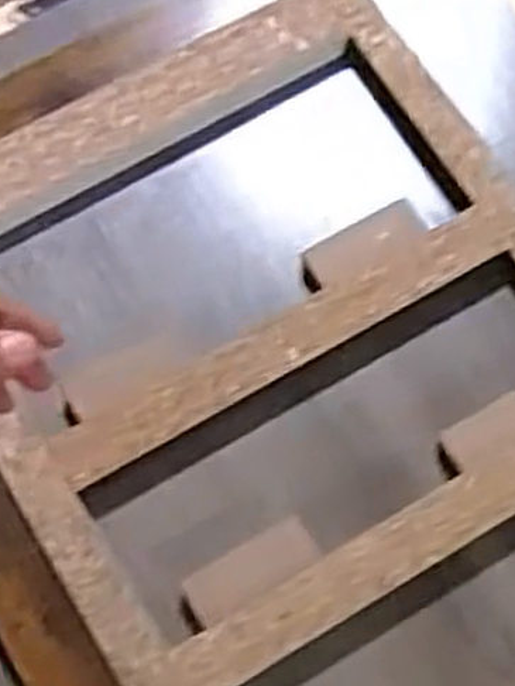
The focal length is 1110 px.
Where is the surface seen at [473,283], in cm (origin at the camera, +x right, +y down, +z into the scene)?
(13.7, -3.8, 70.7)

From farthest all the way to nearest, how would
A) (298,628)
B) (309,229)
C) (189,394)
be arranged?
1. (309,229)
2. (189,394)
3. (298,628)

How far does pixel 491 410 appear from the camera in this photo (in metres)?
0.67

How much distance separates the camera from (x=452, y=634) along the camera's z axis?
64.1 centimetres

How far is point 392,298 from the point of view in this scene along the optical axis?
0.70 m

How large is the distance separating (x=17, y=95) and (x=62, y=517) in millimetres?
295

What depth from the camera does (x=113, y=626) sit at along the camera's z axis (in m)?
0.64

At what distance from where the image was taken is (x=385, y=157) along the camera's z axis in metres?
0.77

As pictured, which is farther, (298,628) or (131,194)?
(131,194)

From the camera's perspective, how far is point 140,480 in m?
0.68

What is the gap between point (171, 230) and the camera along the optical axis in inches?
29.91

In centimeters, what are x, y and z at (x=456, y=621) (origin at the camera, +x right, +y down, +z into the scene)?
(11.8, 16.6, 64.3)

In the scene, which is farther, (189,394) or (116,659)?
(189,394)

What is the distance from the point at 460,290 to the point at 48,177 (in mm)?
278

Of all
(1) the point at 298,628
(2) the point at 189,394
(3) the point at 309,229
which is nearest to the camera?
(1) the point at 298,628

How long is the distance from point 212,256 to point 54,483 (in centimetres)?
18.5

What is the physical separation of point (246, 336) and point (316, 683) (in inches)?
8.61

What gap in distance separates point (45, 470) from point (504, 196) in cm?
33.7

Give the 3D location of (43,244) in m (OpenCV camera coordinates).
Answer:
(-0.139, -0.062, 0.754)

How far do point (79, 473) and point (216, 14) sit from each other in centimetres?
33.7

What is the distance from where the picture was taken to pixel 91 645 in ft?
2.08

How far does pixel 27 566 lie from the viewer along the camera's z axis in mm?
659

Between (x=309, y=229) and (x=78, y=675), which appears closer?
(x=78, y=675)
